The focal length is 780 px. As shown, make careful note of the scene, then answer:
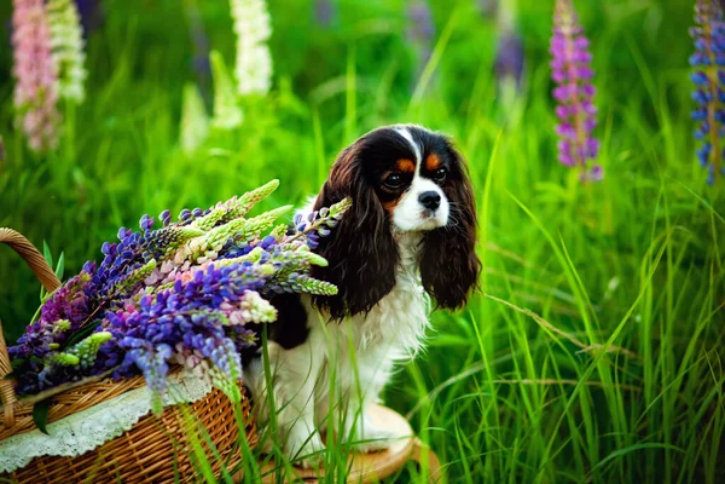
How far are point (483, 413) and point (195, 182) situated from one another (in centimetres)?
203

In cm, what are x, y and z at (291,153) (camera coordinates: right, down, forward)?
(-38, -48, 418)

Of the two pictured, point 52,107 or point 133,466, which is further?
point 52,107

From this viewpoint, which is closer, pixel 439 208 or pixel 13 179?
pixel 439 208

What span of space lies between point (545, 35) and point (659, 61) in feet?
3.04

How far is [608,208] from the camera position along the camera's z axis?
3.53m

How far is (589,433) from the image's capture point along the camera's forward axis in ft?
7.74

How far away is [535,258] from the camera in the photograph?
345 centimetres

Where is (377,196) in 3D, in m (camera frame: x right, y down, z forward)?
(0.04, -0.13, 2.23)

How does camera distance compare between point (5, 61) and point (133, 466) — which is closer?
point (133, 466)

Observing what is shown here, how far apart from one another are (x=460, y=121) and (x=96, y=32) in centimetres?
258

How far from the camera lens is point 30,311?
3.14m

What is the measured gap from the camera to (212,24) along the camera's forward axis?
623cm

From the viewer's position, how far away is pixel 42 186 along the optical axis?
11.7 ft

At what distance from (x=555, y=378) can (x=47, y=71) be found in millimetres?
2859

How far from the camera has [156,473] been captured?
1907mm

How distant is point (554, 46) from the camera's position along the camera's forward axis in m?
3.59

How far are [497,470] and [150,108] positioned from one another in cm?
308

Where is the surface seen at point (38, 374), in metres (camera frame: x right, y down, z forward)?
(-0.76, 0.31, 1.82)

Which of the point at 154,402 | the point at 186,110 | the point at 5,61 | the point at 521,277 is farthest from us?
the point at 5,61

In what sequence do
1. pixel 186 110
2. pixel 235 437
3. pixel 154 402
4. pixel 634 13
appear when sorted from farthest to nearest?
pixel 634 13
pixel 186 110
pixel 235 437
pixel 154 402

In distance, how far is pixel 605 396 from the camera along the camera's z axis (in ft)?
8.48

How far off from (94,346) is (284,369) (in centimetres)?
72
